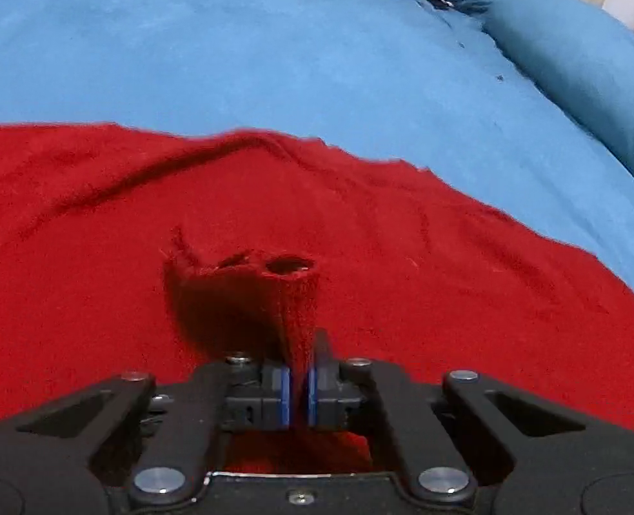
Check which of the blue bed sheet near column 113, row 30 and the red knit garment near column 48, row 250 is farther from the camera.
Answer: the blue bed sheet
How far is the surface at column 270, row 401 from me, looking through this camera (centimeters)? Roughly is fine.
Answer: 11 cm
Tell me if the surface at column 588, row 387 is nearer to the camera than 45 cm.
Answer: yes
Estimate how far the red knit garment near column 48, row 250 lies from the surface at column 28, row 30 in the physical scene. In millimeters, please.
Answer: 232 mm
